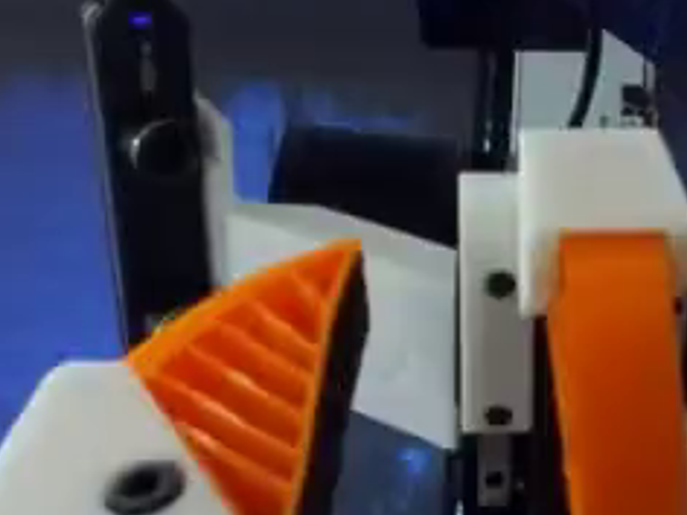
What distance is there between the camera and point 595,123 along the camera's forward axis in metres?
2.354

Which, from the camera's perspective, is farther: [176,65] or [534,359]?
[176,65]

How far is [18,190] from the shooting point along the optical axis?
2.912 metres

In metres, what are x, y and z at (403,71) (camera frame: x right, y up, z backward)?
(0.163, 0.506, -2.892)

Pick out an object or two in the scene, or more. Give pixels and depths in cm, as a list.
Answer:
- holder (577, 216): 20.4 cm

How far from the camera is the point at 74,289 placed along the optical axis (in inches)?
108.09

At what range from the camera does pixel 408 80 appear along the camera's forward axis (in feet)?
9.403

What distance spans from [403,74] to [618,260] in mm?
2742

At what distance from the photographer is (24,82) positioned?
3096 mm

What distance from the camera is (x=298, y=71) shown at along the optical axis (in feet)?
9.793

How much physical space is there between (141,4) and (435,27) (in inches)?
68.38

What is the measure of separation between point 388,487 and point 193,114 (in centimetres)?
198.4

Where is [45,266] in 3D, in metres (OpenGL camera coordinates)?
(-0.704, -0.016, -2.790)

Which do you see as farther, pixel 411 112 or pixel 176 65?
pixel 411 112

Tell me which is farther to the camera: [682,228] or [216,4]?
[216,4]

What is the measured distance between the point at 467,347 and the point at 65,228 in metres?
2.663

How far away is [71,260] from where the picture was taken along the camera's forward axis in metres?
2.789

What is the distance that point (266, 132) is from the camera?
2.892 m
